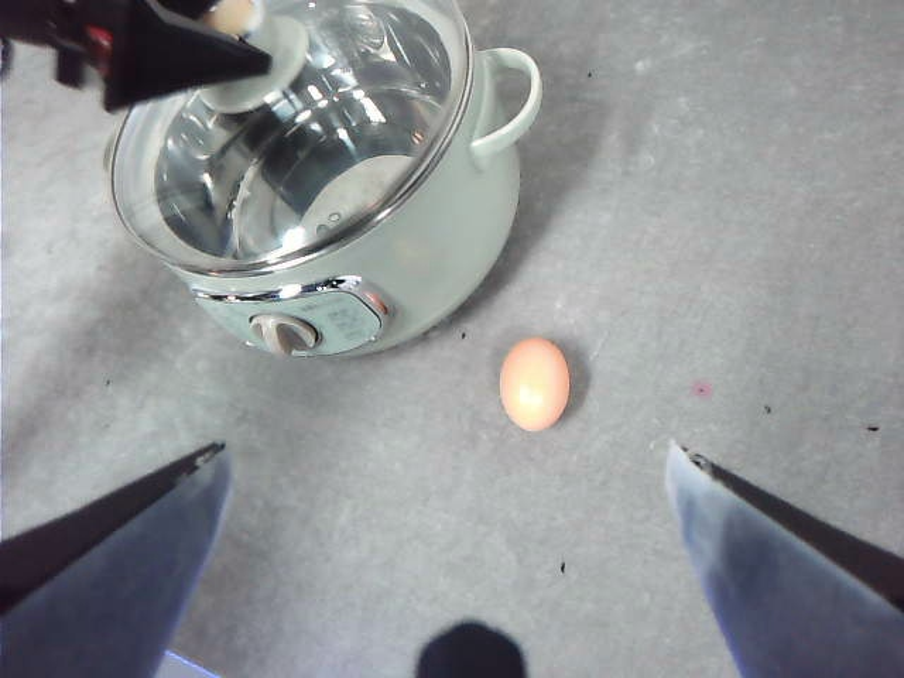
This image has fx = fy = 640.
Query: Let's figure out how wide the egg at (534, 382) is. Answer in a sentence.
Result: Measured across, the egg at (534, 382) comes to 4.1cm.
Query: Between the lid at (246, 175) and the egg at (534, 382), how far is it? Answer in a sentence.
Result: From the egg at (534, 382) to the lid at (246, 175) it is 27.4cm.
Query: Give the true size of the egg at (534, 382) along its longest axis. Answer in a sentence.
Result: The estimated length of the egg at (534, 382) is 5.7cm.
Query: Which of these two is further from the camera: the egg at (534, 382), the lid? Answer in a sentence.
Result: Comparing how far the egg at (534, 382) and the lid are from the camera, the farther is the lid.
